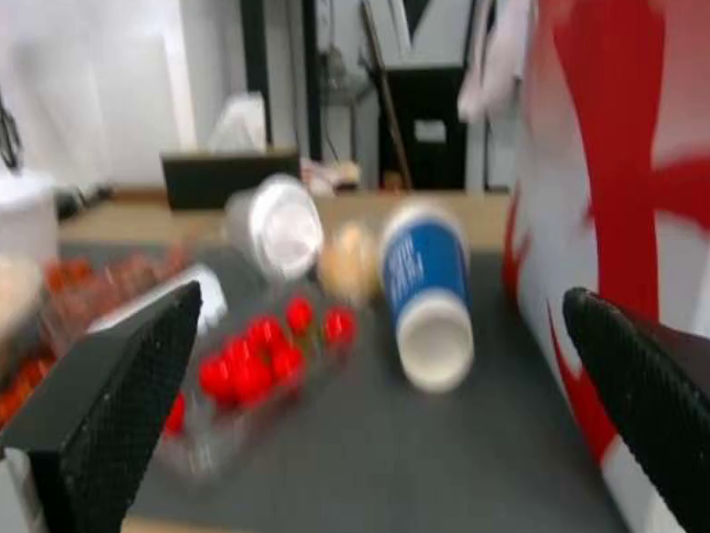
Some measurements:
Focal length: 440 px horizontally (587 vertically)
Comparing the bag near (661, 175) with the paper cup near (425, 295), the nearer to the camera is the bag.
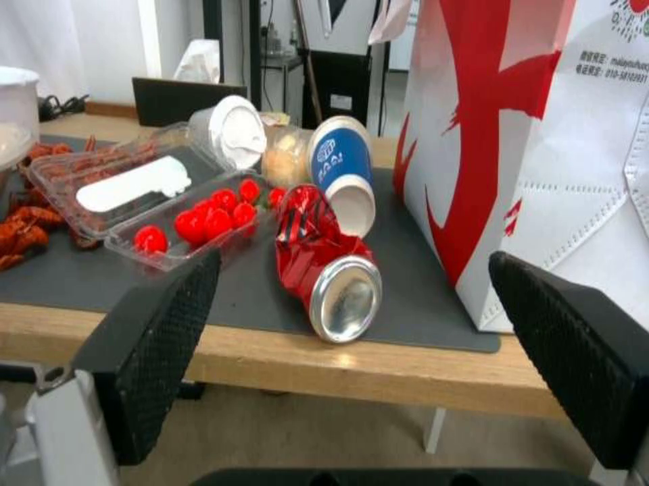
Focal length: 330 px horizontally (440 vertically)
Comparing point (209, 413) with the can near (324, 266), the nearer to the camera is the can near (324, 266).
